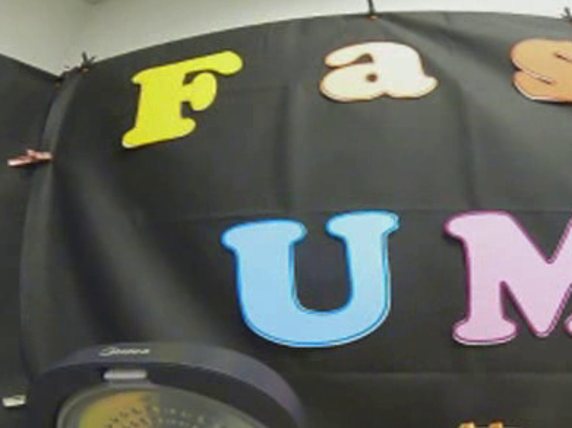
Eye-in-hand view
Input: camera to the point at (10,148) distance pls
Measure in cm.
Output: approx. 105.8 cm
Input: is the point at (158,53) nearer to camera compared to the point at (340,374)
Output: no
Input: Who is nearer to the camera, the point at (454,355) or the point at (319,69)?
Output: the point at (454,355)
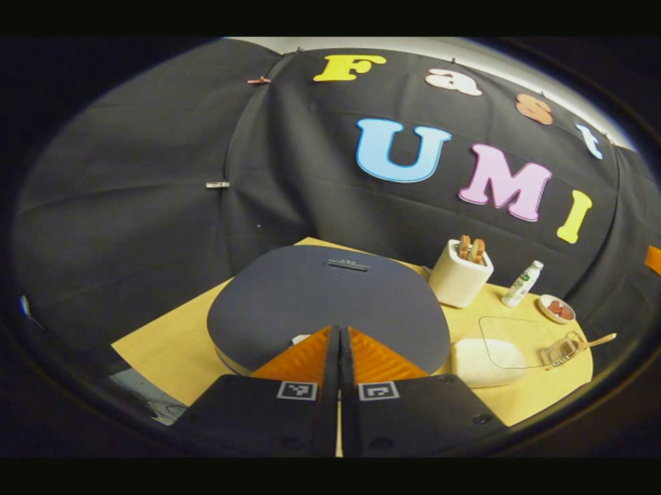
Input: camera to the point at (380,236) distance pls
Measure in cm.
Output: approx. 81.7 cm
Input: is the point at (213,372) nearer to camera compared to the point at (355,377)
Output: no
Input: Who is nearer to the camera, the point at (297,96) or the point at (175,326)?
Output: the point at (175,326)
